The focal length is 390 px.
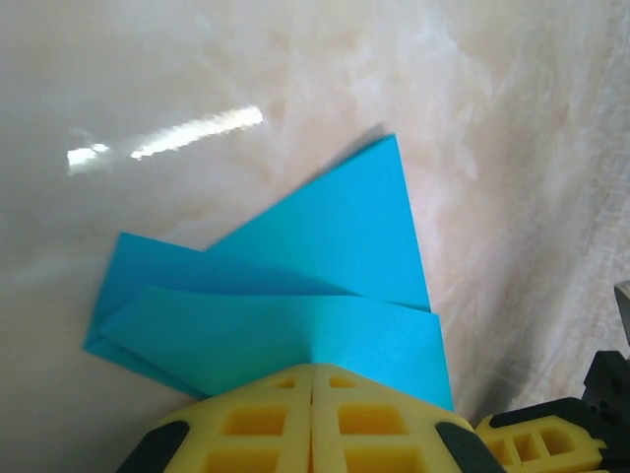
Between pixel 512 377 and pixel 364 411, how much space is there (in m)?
0.16

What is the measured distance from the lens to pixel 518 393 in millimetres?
211

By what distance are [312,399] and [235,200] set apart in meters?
0.04

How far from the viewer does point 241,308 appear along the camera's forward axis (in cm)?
7.7

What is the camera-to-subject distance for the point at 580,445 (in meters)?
0.14

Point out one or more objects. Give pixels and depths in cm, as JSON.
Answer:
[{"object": "table", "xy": [148, 68], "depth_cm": 5.7}, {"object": "paper", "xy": [325, 256], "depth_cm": 8.9}]

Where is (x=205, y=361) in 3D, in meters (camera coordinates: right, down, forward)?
(-0.020, 0.023, 0.074)

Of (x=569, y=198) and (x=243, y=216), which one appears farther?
(x=569, y=198)

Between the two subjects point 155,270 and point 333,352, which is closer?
point 155,270

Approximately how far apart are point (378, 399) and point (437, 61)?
86mm

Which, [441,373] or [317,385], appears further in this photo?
[441,373]

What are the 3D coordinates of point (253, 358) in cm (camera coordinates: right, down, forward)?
(-1.2, 2.5, 8.1)

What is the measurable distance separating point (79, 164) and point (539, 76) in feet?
0.53

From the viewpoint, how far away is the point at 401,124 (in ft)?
0.32

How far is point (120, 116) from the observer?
5.6cm

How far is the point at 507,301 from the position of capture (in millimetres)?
172

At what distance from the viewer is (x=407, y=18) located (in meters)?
0.09

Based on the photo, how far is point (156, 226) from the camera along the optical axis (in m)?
0.06
